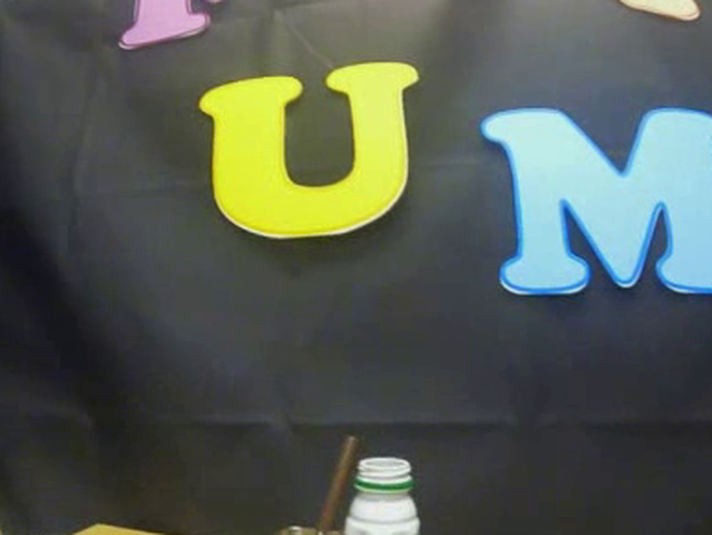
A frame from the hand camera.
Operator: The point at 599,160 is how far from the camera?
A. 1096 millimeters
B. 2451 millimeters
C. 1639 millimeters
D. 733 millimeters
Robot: D. 733 millimeters
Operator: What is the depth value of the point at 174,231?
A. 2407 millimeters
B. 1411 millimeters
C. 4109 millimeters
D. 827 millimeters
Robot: D. 827 millimeters
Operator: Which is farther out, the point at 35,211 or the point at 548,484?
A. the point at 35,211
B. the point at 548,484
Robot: A. the point at 35,211
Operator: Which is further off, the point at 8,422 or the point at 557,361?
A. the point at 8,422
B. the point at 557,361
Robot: A. the point at 8,422
